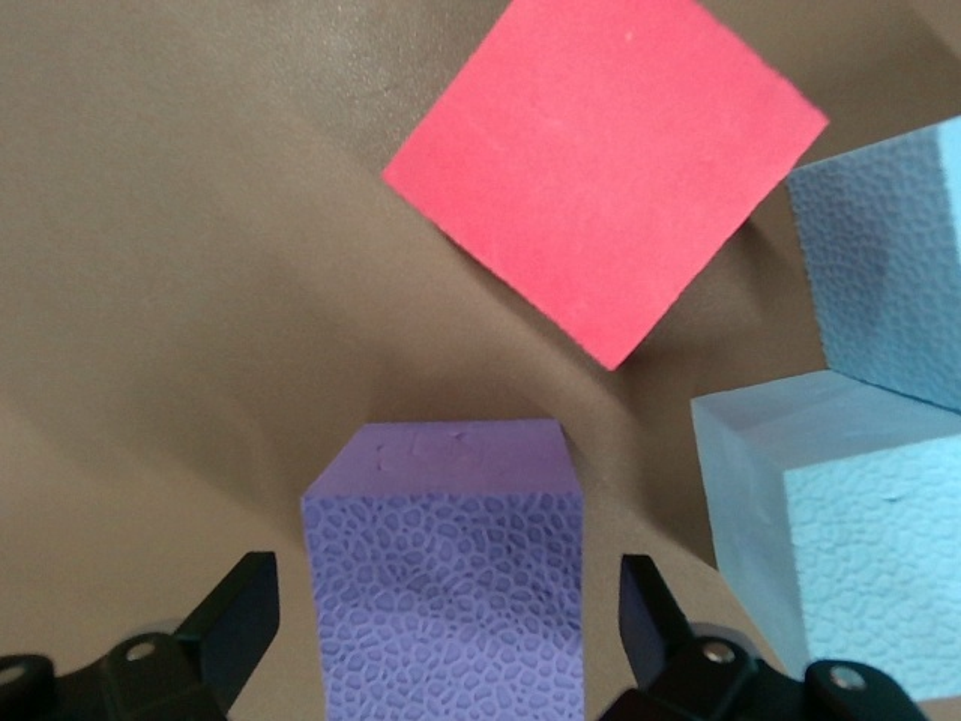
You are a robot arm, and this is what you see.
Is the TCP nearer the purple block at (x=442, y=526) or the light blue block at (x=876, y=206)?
purple block
